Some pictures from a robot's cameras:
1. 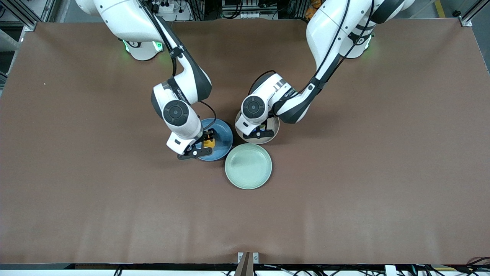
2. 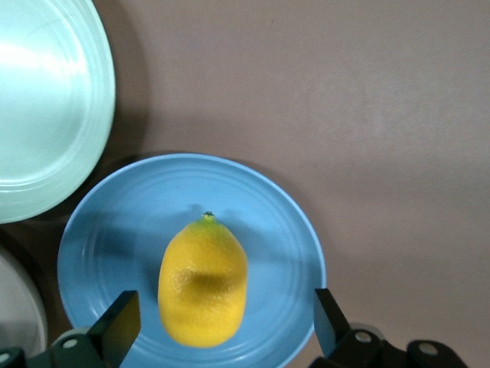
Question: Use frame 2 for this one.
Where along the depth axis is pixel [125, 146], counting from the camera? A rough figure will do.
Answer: approximately 22 centimeters

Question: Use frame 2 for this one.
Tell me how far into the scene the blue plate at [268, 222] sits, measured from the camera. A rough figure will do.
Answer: approximately 22 centimeters

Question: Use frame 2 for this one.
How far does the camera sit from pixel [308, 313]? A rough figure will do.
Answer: approximately 23 centimeters

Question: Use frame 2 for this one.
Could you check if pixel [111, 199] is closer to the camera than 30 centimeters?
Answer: yes

